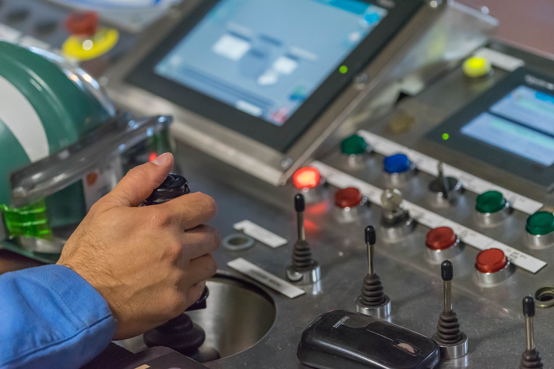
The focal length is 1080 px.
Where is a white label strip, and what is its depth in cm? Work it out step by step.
Pixel: (431, 217)
Edges: (311, 164), (540, 267)
Span in the image = √((540 − 311)² + (267 − 164)²) = 251 px
Real span ≈ 21.1 cm
Depth = focal length × real span / span in the image = 1080 × 21.1 / 251 = 90.8 cm
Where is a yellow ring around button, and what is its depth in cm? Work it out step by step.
Pixel: (90, 45)
Edges: (63, 52), (118, 36)
Span in the image = √((118 − 63)² + (52 − 36)²) = 57 px
Real span ≈ 6.7 cm
Depth = focal length × real span / span in the image = 1080 × 6.7 / 57 = 126.9 cm
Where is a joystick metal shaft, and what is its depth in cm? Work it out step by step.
Pixel: (449, 321)
Edges: (445, 260), (452, 358)
Span in the image = √((452 − 445)² + (358 − 260)²) = 98 px
Real span ≈ 7.0 cm
Depth = focal length × real span / span in the image = 1080 × 7.0 / 98 = 77.1 cm
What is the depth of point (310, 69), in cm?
105.8
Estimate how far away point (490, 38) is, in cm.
109.1
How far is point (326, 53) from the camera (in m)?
1.064
